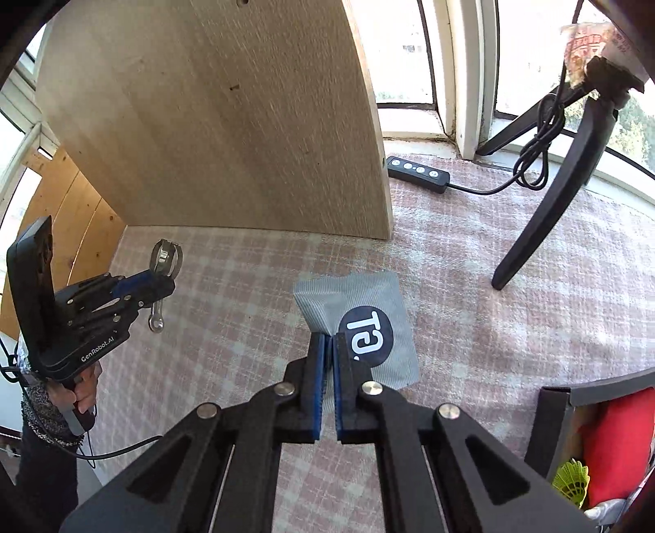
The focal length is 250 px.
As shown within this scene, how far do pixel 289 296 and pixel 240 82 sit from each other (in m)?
0.178

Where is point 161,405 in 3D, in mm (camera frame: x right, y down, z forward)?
(-207, 165, 229)

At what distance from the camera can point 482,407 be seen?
0.460 feet

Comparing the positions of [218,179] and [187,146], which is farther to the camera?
[218,179]

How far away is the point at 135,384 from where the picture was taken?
25.6 centimetres

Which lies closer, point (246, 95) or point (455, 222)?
point (246, 95)

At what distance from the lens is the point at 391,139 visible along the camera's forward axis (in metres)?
0.250

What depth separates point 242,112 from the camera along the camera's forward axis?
13.9cm

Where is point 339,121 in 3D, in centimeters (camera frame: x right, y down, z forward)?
(0.7, -8.8, 13.0)

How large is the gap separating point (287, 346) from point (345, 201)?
12.8 cm

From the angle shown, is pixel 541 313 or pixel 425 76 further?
pixel 425 76

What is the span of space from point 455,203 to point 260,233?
0.198 m

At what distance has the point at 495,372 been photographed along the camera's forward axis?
0.146 meters

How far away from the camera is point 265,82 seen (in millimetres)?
116

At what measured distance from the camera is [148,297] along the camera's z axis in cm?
18.1

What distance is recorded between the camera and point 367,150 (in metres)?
0.142

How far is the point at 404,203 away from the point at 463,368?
0.151 meters

